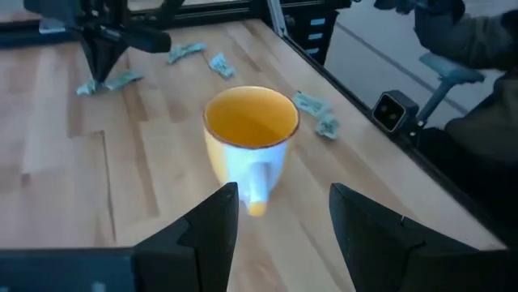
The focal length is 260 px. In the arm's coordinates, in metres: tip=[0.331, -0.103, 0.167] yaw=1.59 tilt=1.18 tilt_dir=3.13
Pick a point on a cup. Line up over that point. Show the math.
Cup: at (251, 114)
Going straight down, the gripper lands: below the image
Offset right in the image ≈ -0.017 m
Offset up in the image ≈ 0.159 m
Image right, in the arm's axes = (cos(yaw), sin(yaw)) = (cos(1.59), sin(1.59)) = (-0.019, 1.000)
Image up, in the arm's axes = (-sin(yaw), cos(yaw)) = (-1.000, -0.019)
Move = offset right × image right + offset up × image up = -0.017 × (-0.019, 1.000) + 0.159 × (-1.000, -0.019) = (-0.159, -0.020) m
Goal = tip + move = (0.331, -0.103) + (-0.159, -0.020) = (0.172, -0.123) m
Distance to move = √((-0.159)² + (-0.020)²) = 0.160 m
Lined up already (within 0.02 m)? 0.160 ≥ 0.02, so no
